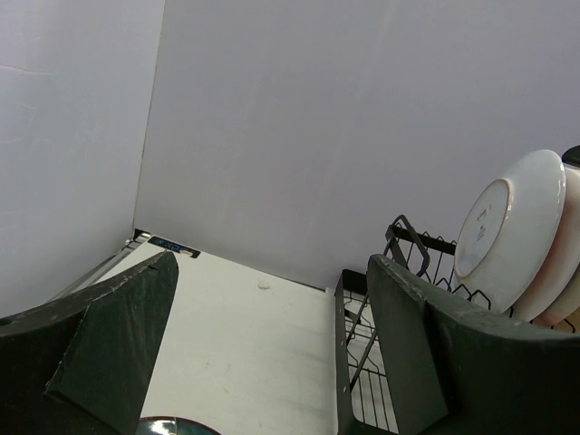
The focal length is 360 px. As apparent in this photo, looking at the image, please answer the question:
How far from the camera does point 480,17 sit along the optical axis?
59.7 cm

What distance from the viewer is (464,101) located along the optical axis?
0.646 meters

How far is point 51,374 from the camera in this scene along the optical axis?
0.232 feet

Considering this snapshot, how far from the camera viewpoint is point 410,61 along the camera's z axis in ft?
2.069

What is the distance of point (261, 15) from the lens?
2.049ft

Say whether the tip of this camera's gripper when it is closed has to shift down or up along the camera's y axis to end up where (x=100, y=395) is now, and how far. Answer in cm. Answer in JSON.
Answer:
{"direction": "down", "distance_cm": 2.8}

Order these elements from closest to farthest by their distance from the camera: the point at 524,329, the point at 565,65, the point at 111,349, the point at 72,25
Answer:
the point at 524,329 < the point at 111,349 < the point at 72,25 < the point at 565,65

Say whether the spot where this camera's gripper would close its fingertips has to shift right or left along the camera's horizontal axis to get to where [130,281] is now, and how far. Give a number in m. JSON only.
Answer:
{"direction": "left", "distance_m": 0.041}

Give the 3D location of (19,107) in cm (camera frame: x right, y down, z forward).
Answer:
(-30.5, -13.1, 40.7)

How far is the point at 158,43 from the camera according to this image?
0.653 m

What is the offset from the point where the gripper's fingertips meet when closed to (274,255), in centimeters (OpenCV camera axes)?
(-1.5, 6.0, 64.8)

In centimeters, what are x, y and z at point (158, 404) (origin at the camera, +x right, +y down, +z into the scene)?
(-15.3, 22.5, 43.1)

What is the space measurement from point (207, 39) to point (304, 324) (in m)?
0.553

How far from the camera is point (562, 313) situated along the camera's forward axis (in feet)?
1.118

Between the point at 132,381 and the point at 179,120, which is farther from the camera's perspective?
the point at 179,120

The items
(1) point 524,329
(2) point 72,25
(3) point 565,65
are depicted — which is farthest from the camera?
(3) point 565,65

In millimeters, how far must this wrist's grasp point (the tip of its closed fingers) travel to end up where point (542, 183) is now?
336

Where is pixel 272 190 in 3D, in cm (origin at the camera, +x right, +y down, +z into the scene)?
(-2.2, -6.3, 74.3)

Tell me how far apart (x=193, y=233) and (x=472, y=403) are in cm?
76.5

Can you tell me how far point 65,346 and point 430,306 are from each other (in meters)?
0.084

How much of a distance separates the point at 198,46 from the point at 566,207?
0.615 metres

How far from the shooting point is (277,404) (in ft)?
1.579

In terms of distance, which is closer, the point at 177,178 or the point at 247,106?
the point at 247,106

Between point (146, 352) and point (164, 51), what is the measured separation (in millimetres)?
674

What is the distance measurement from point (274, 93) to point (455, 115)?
34.0cm

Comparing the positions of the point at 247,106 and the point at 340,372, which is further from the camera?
the point at 247,106

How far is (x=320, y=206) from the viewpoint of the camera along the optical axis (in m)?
0.747
